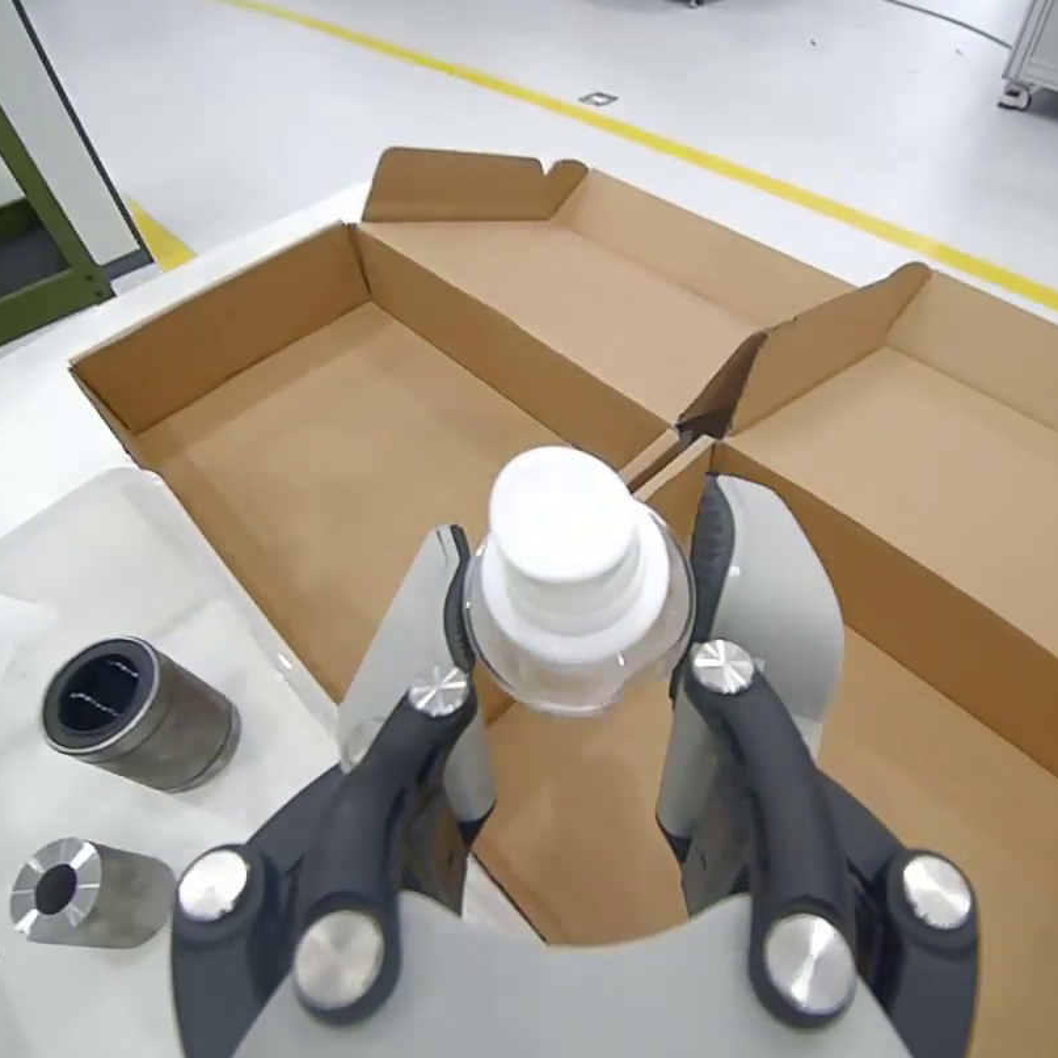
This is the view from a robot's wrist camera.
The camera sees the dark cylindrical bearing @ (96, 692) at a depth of 0.273 m.
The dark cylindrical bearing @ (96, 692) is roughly 0.053 m across.
